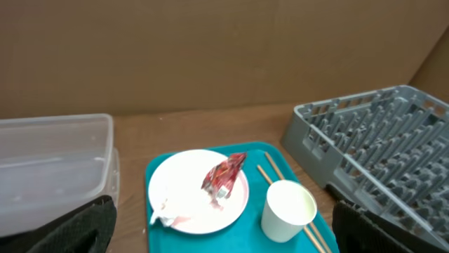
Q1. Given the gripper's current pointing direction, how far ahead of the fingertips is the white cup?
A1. Approx. 18.7 centimeters.

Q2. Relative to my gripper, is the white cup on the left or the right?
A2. Right.

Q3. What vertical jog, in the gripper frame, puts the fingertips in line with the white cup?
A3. 20.3 centimeters down.

